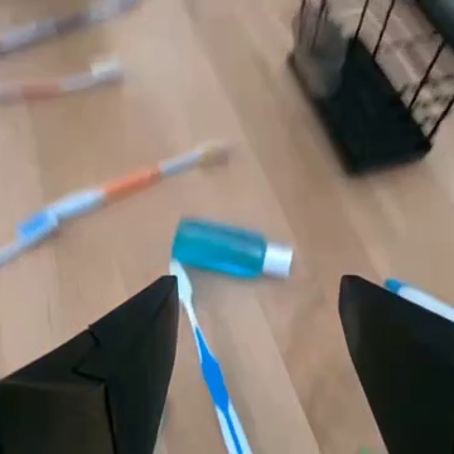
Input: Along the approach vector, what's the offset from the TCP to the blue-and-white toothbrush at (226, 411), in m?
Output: 0.115 m
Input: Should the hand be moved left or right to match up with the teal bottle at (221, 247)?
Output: left
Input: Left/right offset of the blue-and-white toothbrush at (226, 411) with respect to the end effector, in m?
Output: 0.011 m to the left
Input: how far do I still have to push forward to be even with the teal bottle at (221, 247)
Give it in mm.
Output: 186 mm
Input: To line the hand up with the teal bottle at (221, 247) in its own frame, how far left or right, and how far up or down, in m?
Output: 0.015 m to the left; 0.070 m down
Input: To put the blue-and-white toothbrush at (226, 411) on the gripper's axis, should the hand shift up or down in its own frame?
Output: down
